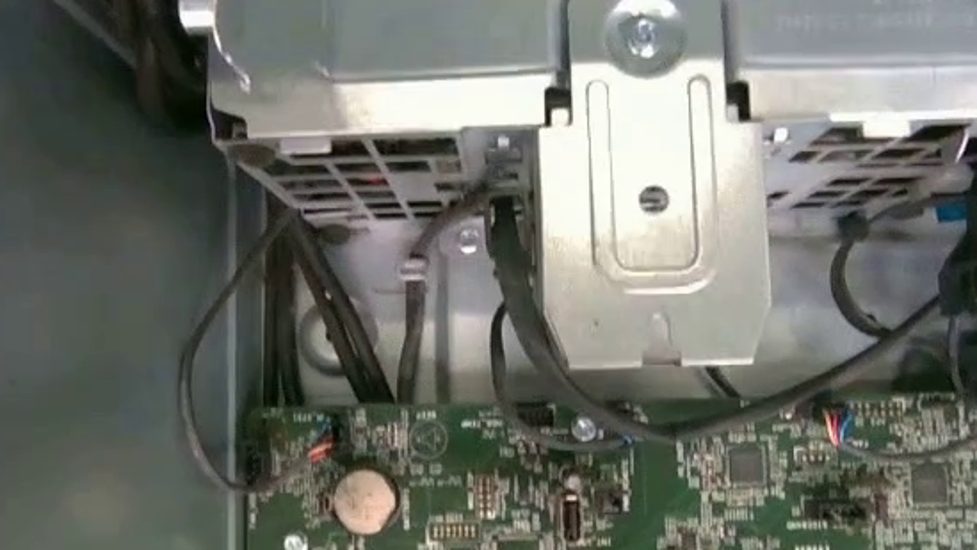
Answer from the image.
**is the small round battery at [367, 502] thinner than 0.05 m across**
yes

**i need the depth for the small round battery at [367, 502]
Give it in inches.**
8.8 in

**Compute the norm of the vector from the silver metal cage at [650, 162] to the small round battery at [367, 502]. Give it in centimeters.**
13.6 cm

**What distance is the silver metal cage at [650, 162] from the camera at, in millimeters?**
151 mm

